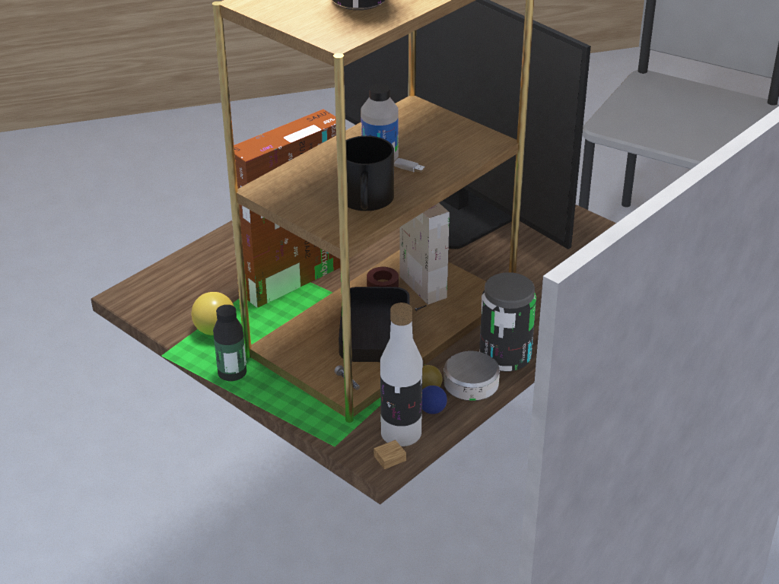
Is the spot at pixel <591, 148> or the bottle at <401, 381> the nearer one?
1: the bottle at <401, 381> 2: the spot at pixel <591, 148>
1
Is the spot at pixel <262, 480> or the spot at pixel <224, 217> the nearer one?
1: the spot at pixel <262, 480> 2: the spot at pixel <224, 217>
1
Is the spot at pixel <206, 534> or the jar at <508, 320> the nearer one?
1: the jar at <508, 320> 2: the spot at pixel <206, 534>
1
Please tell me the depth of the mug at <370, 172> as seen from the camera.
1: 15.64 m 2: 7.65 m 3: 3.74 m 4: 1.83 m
4
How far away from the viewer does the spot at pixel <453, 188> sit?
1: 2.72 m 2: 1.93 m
2
